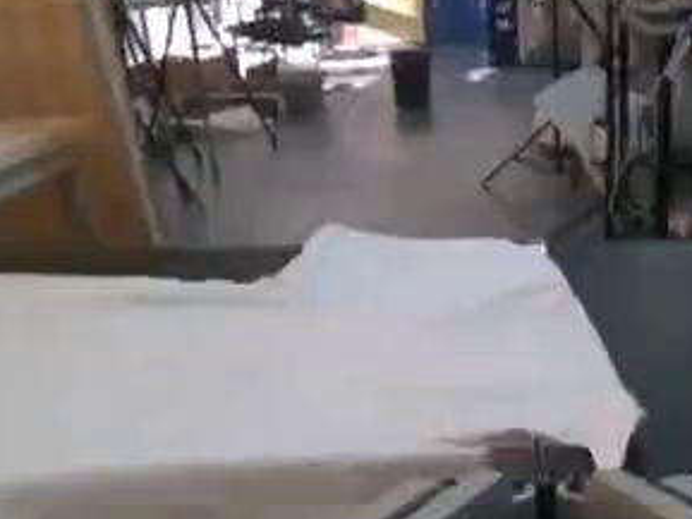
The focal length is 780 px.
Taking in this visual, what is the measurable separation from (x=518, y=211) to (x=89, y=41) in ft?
7.483

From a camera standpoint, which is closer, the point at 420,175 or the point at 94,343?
the point at 94,343

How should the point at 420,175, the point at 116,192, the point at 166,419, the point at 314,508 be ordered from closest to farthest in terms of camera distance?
1. the point at 314,508
2. the point at 166,419
3. the point at 116,192
4. the point at 420,175

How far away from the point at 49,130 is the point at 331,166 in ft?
9.773

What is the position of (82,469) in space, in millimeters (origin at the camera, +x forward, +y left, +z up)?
(379, 116, -95)

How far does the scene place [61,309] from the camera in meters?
0.587

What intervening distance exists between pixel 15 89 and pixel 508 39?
596.1cm

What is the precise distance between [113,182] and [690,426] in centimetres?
102.8

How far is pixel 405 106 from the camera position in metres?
5.471

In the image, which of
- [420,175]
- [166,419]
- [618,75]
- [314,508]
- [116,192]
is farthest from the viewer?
[420,175]

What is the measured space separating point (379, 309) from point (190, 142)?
414.6 centimetres

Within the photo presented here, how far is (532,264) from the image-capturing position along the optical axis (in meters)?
0.547

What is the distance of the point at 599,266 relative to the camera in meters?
0.530

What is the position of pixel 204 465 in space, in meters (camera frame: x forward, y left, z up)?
(0.366, 0.061, -0.092)

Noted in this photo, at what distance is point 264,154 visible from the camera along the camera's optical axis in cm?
455.5

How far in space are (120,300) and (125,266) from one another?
0.276 feet

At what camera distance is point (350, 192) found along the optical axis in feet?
12.104

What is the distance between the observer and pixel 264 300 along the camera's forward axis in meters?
0.556

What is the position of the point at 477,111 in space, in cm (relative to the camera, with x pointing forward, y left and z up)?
(502.2, -86.5, 96.4)

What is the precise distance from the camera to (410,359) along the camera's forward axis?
0.448 meters

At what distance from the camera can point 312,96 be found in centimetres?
572.2

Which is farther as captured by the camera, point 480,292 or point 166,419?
point 480,292
